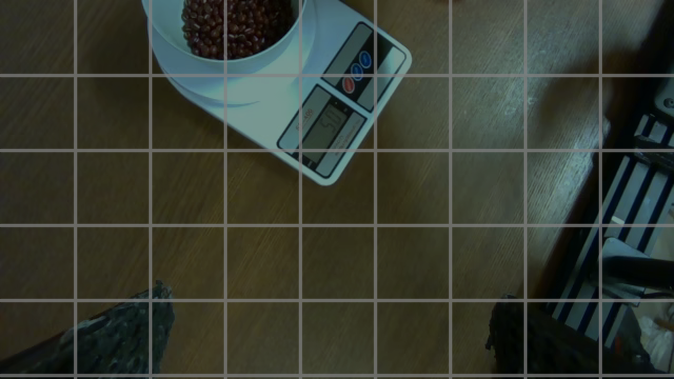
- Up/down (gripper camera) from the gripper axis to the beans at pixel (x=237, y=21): up
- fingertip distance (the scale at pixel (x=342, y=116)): 238 millimeters
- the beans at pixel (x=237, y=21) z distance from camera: 272 millimeters
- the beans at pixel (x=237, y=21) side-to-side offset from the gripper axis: 80 millimeters to the left
